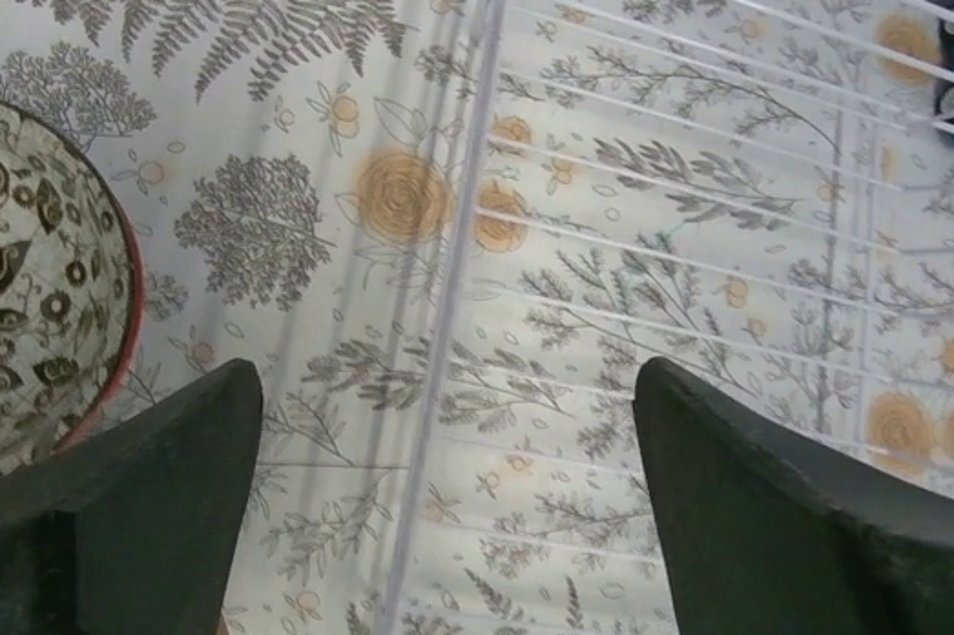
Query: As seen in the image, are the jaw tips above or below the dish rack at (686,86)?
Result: Below.
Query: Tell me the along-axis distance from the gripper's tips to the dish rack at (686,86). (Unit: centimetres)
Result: 23.0 cm.
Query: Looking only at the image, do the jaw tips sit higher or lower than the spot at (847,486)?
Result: Higher.
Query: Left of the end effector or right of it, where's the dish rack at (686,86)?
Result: Right.
